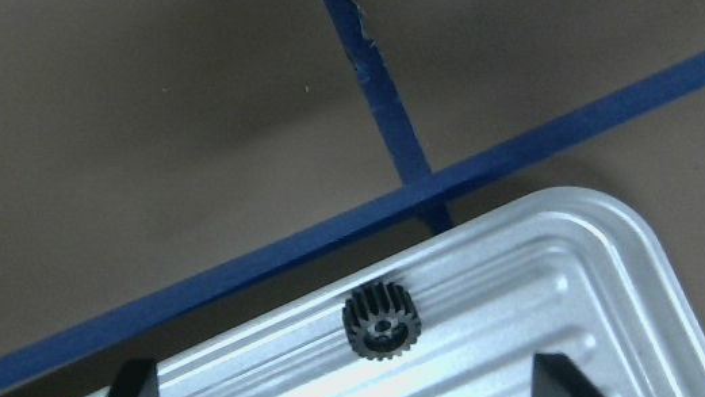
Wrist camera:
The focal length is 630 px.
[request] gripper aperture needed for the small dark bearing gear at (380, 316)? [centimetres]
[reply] 2.2 centimetres
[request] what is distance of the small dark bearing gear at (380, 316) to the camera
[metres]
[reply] 0.184 metres
